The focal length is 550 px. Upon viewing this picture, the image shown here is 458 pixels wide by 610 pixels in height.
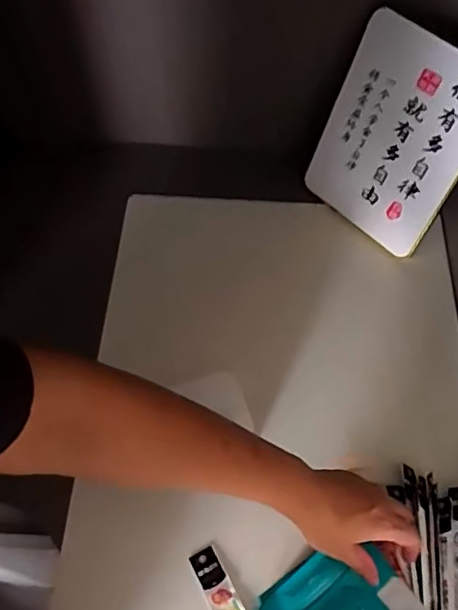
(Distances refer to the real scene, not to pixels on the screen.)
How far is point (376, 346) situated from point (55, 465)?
562 mm

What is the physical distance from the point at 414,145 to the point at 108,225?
586mm

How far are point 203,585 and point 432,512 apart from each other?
0.245 m

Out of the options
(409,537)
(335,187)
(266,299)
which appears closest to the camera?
(409,537)

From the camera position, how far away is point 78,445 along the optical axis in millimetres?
351

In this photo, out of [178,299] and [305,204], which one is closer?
[305,204]

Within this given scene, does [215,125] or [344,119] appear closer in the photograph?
[344,119]

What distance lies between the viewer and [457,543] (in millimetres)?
526

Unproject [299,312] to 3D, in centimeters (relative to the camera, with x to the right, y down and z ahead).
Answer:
(11.1, 1.3, 87.1)

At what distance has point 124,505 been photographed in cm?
57.2

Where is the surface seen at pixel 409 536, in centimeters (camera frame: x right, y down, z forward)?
(16.4, 21.0, 48.3)

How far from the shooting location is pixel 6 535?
0.733m

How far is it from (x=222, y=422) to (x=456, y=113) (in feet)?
1.479

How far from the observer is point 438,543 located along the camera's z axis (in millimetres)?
535

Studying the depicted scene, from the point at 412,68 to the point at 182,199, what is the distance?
34.5 centimetres

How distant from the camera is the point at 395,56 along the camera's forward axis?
64.9cm

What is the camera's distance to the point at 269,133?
2.966ft

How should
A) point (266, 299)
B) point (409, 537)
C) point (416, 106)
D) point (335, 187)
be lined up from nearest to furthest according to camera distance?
point (409, 537), point (416, 106), point (335, 187), point (266, 299)

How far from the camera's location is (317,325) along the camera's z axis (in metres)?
0.840

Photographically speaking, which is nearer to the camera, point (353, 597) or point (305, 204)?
point (353, 597)

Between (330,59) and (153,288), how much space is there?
1.357ft

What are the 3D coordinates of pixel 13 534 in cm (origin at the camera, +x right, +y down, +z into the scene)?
(-28.9, 30.9, 73.1)

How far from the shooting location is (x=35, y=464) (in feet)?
1.160
